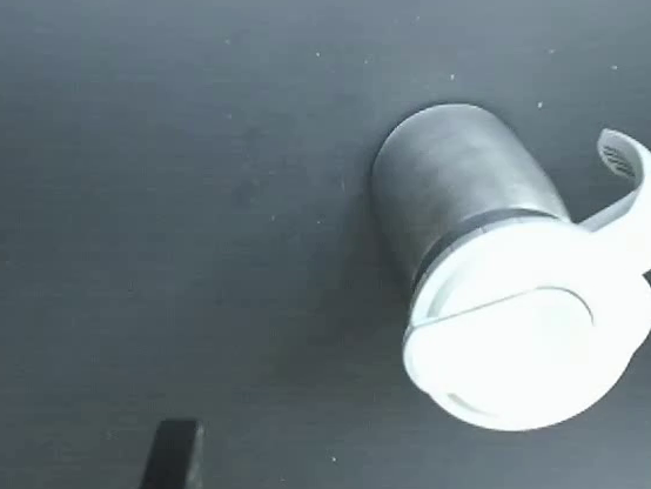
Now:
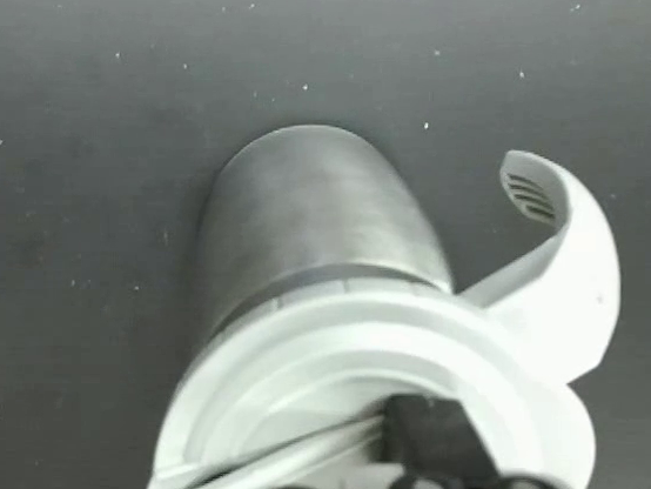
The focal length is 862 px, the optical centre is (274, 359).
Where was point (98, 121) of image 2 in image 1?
[300, 101]
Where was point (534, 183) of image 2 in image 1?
[620, 153]
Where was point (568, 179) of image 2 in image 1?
[644, 152]
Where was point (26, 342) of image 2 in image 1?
[235, 261]
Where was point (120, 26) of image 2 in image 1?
[321, 33]
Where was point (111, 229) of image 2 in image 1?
[303, 179]
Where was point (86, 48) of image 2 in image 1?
[295, 49]
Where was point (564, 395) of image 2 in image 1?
[636, 285]
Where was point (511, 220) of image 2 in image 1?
[600, 174]
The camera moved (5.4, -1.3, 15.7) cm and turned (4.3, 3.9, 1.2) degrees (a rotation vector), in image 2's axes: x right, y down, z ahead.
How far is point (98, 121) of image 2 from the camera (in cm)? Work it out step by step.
In image 1: (300, 101)
Lens distortion: small
Without the rotation = (300, 101) rotated by (-4.3, -3.9, -1.2) degrees = (237, 170)
Disparity in x = 237 - 98 = 139 px
Pixels from centre = 237 - 274 = -37 px
Depth = (focal length * move right - pixels from centre * move ahead) / disparity = (862 * 5.4 - (-37) * 15.7) / 139 = (4654.8 - (-580.9)) / 139 = 5235.7 / 139 = 37.7 cm
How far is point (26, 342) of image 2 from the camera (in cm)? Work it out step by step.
In image 1: (235, 261)
Lens distortion: small
Without the rotation = (235, 261) rotated by (-4.3, -3.9, -1.2) degrees = (175, 327)
Disparity in x = 175 - 26 = 149 px
Pixels from centre = 175 - 274 = -99 px
Depth = (focal length * move right - pixels from centre * move ahead) / disparity = (862 * 5.4 - (-99) * 15.7) / 149 = (4654.8 - (-1554.3)) / 149 = 6209.1 / 149 = 41.7 cm
